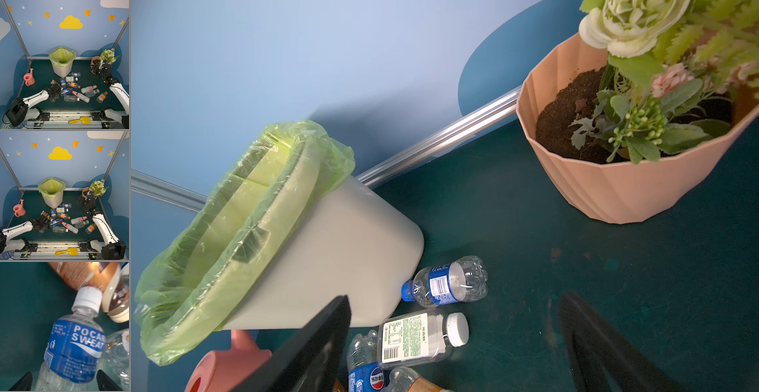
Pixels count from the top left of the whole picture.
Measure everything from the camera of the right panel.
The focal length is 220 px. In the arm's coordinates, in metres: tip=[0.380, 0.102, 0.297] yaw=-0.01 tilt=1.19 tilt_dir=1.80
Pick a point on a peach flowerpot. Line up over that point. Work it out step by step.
Peach flowerpot: pixel (623, 190)
Going straight down, the gripper lands at: (555, 340)
Error right in the picture ~ 0.114 m
Error up in the picture ~ 0.103 m
Picture right, in the arm's axes = (cos(yaw), sin(yaw)) = (cos(-0.01), sin(-0.01)) = (1.000, -0.010)
Picture up, in the arm's axes = (-sin(yaw), cos(yaw)) = (0.010, 1.000)
Move = error right * picture right + error up * picture up = 0.114 * (1.000, -0.010) + 0.103 * (0.010, 1.000) = (0.115, 0.102) m
Goal = tip + move = (0.380, 0.102) + (0.115, 0.102) = (0.495, 0.204) m
Length of the move = sqrt(0.115**2 + 0.102**2) = 0.154 m
Lined up before moving (within 0.02 m)? 0.154 >= 0.02, so no
